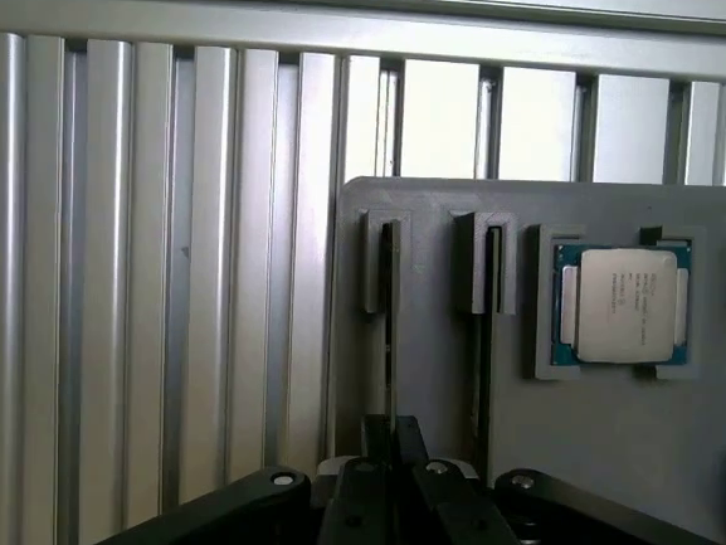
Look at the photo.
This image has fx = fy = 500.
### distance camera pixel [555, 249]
18.4 cm

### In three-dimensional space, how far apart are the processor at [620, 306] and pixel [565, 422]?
5.0 cm

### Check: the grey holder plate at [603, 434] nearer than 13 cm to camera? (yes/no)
no

